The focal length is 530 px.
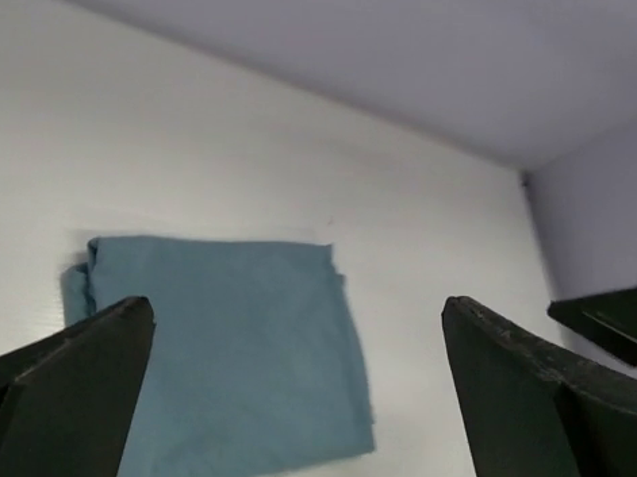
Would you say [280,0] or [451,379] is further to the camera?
[451,379]

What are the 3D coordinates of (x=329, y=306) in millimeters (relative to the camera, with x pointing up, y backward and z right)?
(-75, -587, 12)

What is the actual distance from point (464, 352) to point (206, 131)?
50.3 cm

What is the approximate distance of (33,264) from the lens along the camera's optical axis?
426mm

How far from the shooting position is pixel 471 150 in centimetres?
90.7

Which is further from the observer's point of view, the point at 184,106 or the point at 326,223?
the point at 326,223

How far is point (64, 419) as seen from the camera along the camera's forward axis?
97 millimetres

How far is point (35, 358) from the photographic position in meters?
0.096

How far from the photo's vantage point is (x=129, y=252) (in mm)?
476

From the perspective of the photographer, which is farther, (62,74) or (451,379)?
(451,379)

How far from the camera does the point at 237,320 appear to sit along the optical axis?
51.3 centimetres

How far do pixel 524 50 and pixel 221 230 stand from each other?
47.0 cm

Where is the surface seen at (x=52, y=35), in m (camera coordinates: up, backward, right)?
(0.199, -0.517, -0.262)

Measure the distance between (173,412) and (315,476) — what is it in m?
0.154

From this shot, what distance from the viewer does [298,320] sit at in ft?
1.819

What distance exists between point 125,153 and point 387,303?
1.124ft

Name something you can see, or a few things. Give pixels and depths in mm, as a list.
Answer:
- t-shirt [223,349]: 494 mm

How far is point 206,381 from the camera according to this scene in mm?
472
